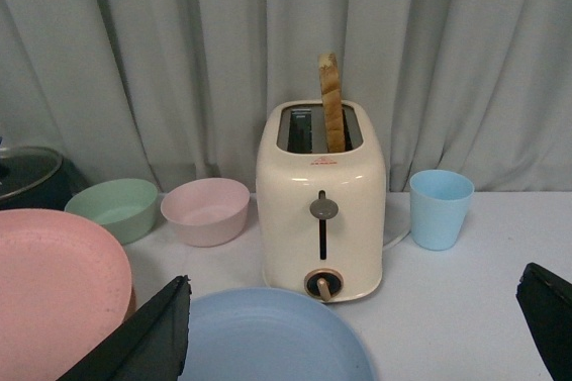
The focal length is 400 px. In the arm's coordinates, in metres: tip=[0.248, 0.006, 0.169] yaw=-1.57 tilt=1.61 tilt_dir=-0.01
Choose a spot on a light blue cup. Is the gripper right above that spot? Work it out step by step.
Light blue cup: pixel (440, 207)
Going straight down, the gripper lands: below the image
Error right in the image ≈ 0.144 m
Error up in the image ≈ 0.326 m
Image right, in the arm's axes = (cos(yaw), sin(yaw)) = (cos(-1.57), sin(-1.57)) = (0.001, -1.000)
Image up, in the arm's axes = (-sin(yaw), cos(yaw)) = (1.000, 0.001)
Move = error right * image right + error up * image up = 0.144 * (0.001, -1.000) + 0.326 * (1.000, 0.001) = (0.326, -0.144) m
Target = tip + move = (0.248, 0.006) + (0.326, -0.144) = (0.574, -0.138) m
Length of the move = sqrt(0.326^2 + (-0.144)^2) = 0.356 m
Lined up (within 0.02 m)? 0.356 >= 0.02, so no
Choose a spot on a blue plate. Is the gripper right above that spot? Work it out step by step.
Blue plate: pixel (269, 359)
Going straight down, the gripper lands: below the image
Error right in the image ≈ -0.049 m
Error up in the image ≈ 0.178 m
Image right, in the arm's axes = (cos(yaw), sin(yaw)) = (cos(-1.57), sin(-1.57)) = (0.001, -1.000)
Image up, in the arm's axes = (-sin(yaw), cos(yaw)) = (1.000, 0.001)
Move = error right * image right + error up * image up = -0.049 * (0.001, -1.000) + 0.178 * (1.000, 0.001) = (0.178, 0.049) m
Target = tip + move = (0.248, 0.006) + (0.178, 0.049) = (0.426, 0.055) m
Length of the move = sqrt(0.178^2 + 0.049^2) = 0.185 m
Lined up (within 0.02 m)? 0.185 >= 0.02, so no
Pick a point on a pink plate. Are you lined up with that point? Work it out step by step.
Pink plate: pixel (41, 305)
Going straight down, the gripper lands: below the image
Error right in the image ≈ -0.273 m
Error up in the image ≈ 0.215 m
Image right, in the arm's axes = (cos(yaw), sin(yaw)) = (cos(-1.57), sin(-1.57)) = (0.001, -1.000)
Image up, in the arm's axes = (-sin(yaw), cos(yaw)) = (1.000, 0.001)
Move = error right * image right + error up * image up = -0.273 * (0.001, -1.000) + 0.215 * (1.000, 0.001) = (0.215, 0.273) m
Target = tip + move = (0.248, 0.006) + (0.215, 0.273) = (0.463, 0.279) m
Length of the move = sqrt(0.215^2 + 0.273^2) = 0.347 m
Lined up (within 0.02 m)? 0.347 >= 0.02, so no
